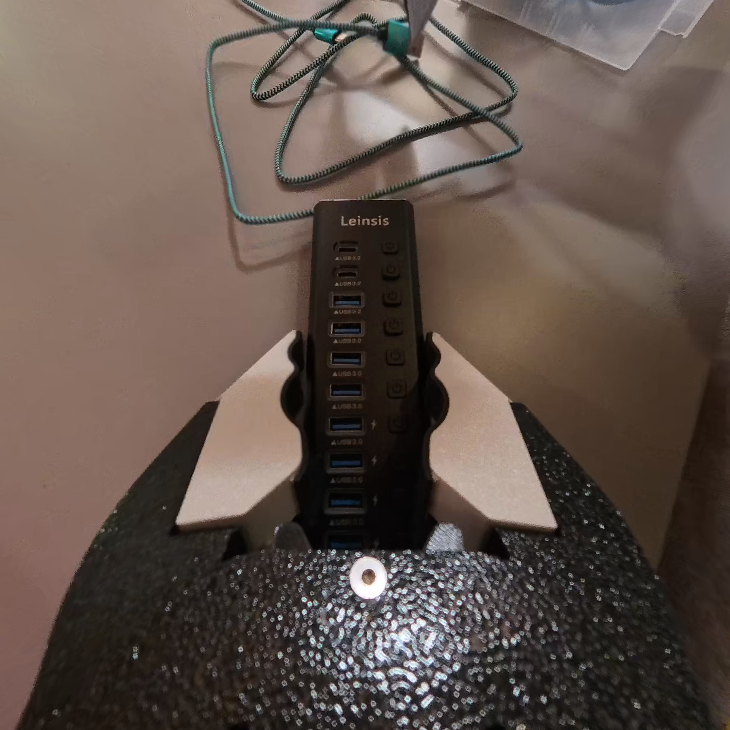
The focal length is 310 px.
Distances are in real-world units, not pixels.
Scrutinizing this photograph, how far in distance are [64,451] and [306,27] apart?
310 mm

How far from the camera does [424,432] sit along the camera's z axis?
12.0 centimetres

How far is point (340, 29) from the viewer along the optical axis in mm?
218

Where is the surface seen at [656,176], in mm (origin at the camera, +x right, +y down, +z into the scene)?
(180, -116, 189)

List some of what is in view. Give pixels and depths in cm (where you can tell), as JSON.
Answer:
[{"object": "broader plug", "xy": [396, 38], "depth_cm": 20.5}, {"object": "black USB hub", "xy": [363, 355], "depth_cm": 12.8}, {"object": "slim plug", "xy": [327, 36], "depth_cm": 21.8}, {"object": "beige table", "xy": [118, 197], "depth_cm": 18.2}, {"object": "teal braided cable", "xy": [395, 142]}, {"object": "clear plastic box", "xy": [592, 27]}]

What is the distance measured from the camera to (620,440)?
14.0 centimetres

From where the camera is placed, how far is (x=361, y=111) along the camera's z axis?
20.6 centimetres

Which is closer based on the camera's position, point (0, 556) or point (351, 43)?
point (0, 556)

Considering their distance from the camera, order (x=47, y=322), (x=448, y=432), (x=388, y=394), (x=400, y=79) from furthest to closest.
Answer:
1. (x=400, y=79)
2. (x=47, y=322)
3. (x=388, y=394)
4. (x=448, y=432)

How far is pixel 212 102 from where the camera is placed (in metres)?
0.20

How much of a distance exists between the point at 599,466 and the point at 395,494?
0.318ft

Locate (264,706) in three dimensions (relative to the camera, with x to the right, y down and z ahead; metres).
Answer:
(-0.012, 0.042, 0.038)

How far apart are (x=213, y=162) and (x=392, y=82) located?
0.449ft

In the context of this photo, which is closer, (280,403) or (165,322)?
(280,403)

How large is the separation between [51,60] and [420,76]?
0.863 ft

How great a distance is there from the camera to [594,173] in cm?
19.0

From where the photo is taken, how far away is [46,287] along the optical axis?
0.533 ft

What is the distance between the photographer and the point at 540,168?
0.627 ft
